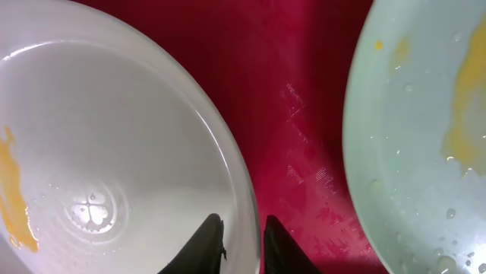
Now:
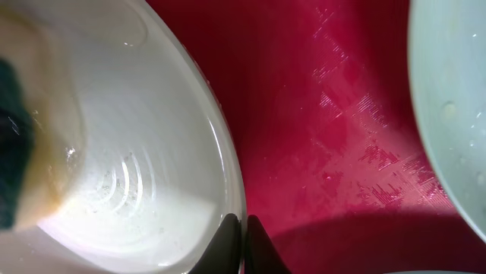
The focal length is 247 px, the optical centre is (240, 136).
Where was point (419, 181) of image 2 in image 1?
[360, 237]
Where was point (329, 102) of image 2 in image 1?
[293, 172]
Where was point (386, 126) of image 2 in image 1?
[335, 193]
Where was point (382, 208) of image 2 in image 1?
[333, 258]
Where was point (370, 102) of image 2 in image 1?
[323, 174]
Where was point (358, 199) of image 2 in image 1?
[315, 250]
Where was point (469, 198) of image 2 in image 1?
[390, 252]
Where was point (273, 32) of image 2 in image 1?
[255, 118]
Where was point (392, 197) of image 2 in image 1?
[341, 249]
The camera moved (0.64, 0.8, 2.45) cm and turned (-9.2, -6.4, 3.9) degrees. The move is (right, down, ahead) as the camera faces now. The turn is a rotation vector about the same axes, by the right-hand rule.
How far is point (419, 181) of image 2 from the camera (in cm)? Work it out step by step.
In image 1: (360, 237)
Lens distortion: small
Without the rotation = (360, 237) rotated by (9.2, 6.4, -3.9) degrees = (395, 189)
Parallax in x = 395 - 419 = -24 px
Pixels from centre = 395 - 240 = 155 px
Depth = (focal length · move right - pixels from centre · move ahead) / parallax = (247 · 0.64 - 155 · 2.45) / (-24) = (158.08 - 379.75) / (-24) = -221.67 / (-24) = 9.2 cm
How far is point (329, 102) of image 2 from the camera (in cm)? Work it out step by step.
In image 1: (293, 172)
Lens distortion: small
Without the rotation = (293, 172) rotated by (9.2, 6.4, -3.9) degrees = (323, 128)
Parallax in y = 128 - 102 = 26 px
Pixels from centre = 128 - 136 = -8 px
Depth = (focal length · move down - pixels from centre · move ahead) / parallax = (247 · 0.8 - (-8) · 2.45) / 26 = (197.6 - (-19.6)) / 26 = 217.2 / 26 = 8.4 cm
